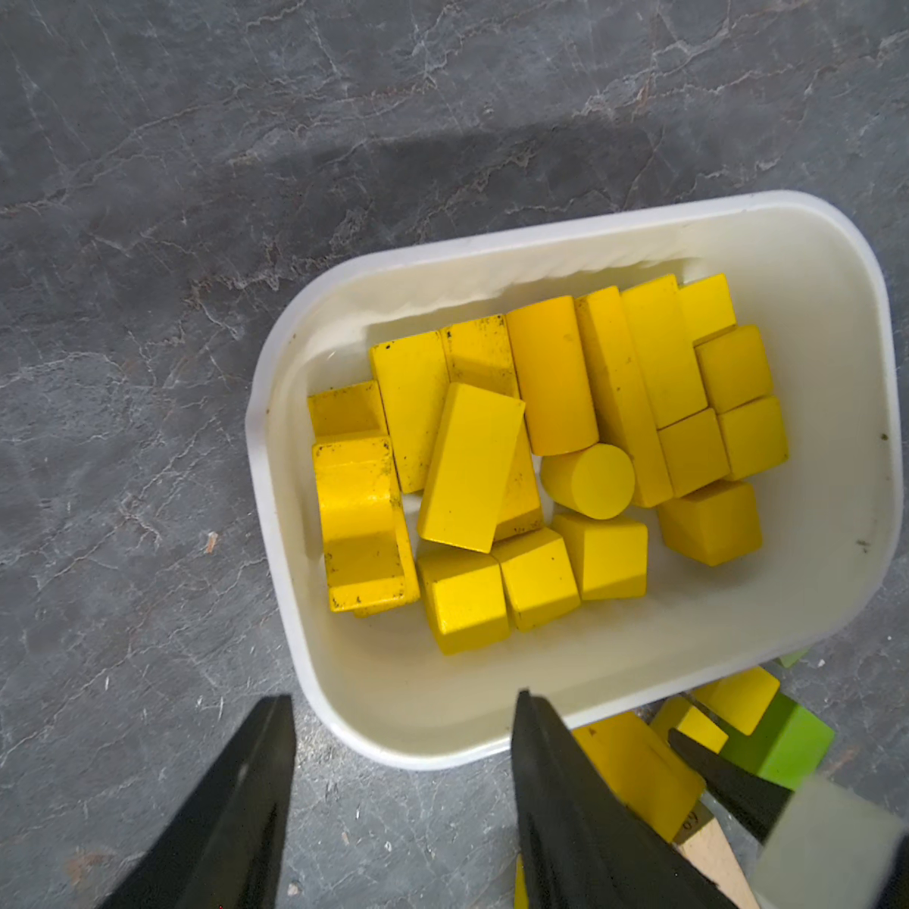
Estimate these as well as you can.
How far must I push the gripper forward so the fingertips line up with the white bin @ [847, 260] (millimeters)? approx. 142 mm
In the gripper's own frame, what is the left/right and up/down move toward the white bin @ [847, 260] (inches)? 6.8 in right and 2.3 in up
